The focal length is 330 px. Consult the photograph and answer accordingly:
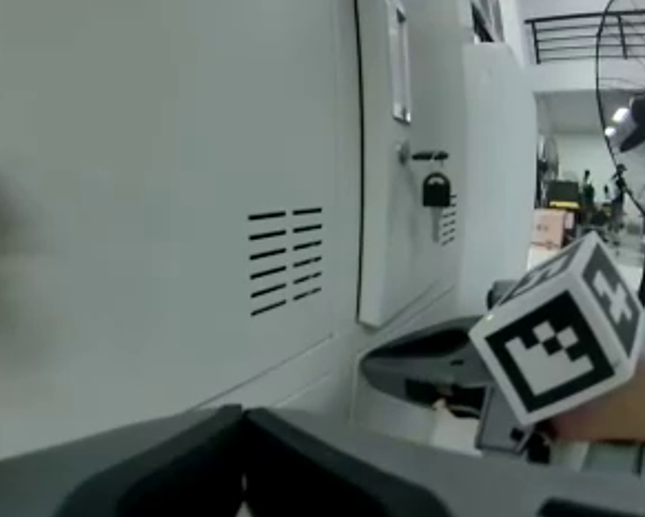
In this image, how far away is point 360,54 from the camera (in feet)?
0.802

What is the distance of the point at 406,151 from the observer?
0.914 ft

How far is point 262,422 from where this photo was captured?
0.096 metres

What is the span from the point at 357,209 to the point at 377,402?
0.208 m

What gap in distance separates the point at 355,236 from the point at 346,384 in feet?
0.424

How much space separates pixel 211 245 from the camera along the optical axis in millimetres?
158

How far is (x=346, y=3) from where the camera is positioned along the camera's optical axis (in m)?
0.224

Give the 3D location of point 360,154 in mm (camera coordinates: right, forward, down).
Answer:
(31, 259, -81)

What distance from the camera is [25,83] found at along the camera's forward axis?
0.082 metres

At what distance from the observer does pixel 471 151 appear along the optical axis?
506 mm

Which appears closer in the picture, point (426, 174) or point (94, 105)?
point (94, 105)

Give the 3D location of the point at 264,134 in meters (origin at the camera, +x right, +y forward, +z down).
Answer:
(-0.030, 0.177, -0.069)

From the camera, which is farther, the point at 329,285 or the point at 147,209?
the point at 329,285

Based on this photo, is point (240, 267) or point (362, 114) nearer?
point (240, 267)

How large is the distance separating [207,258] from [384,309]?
0.175 m

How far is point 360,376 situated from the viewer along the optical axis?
12.11 inches

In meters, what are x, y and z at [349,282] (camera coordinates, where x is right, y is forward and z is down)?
(0.021, 0.269, 0.019)

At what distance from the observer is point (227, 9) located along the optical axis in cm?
14.4

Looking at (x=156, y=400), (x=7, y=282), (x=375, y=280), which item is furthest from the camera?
(x=375, y=280)

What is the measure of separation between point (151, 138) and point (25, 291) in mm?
82

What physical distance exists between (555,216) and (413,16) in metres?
3.964

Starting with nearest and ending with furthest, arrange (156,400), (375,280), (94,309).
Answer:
1. (94,309)
2. (156,400)
3. (375,280)

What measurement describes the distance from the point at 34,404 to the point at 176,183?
115 millimetres
